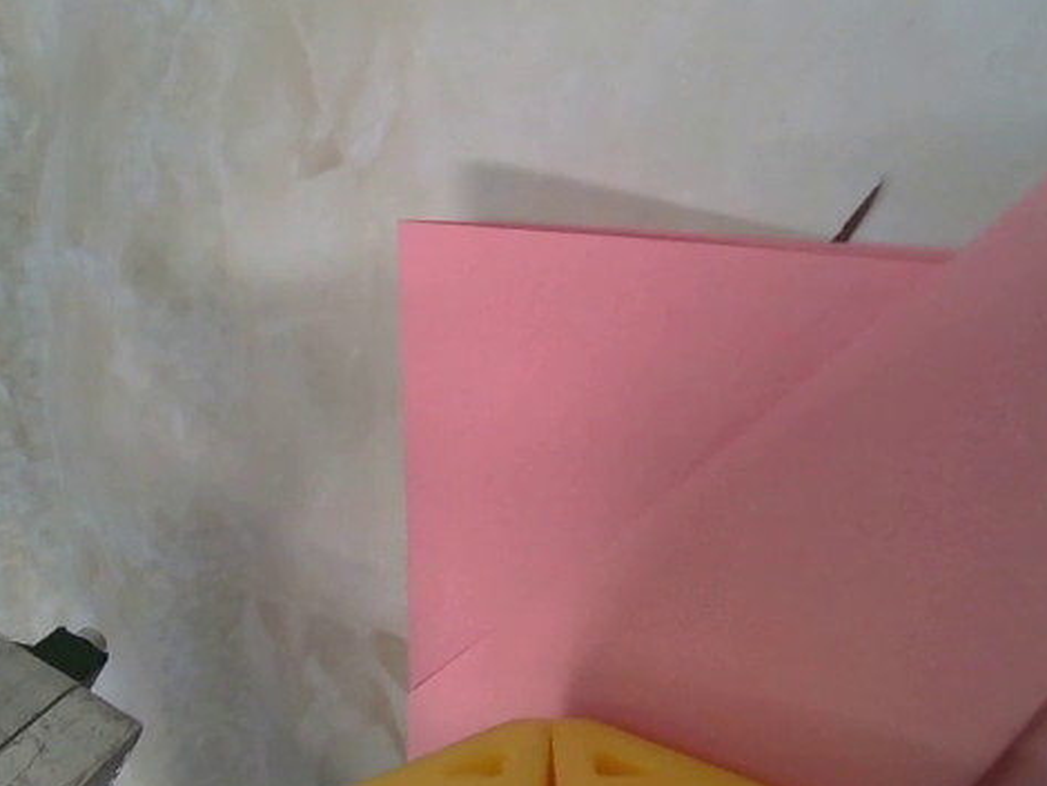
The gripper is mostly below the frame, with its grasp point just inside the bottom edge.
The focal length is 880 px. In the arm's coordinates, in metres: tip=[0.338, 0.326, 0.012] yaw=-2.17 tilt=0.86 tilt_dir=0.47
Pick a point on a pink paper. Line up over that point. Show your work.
Pink paper: at (845, 611)
Spot straight below the gripper: (575, 752)
Offset right in the image ≈ 0.032 m
Offset up in the image ≈ 0.023 m
Image right, in the arm's axes = (cos(yaw), sin(yaw)) = (cos(-2.17), sin(-2.17)) = (-0.564, -0.826)
Image up, in the arm's axes = (-sin(yaw), cos(yaw)) = (0.826, -0.564)
Move = offset right × image right + offset up × image up = 0.032 × (-0.564, -0.826) + 0.023 × (0.826, -0.564) = (0.001, -0.039) m
New position = tip + move = (0.338, 0.326) + (0.001, -0.039) = (0.339, 0.287) m
Distance to move = √(0.001² + (-0.039)²) = 0.039 m
Lined up before the move (within 0.02 m)? 0.039 ≥ 0.02, so no
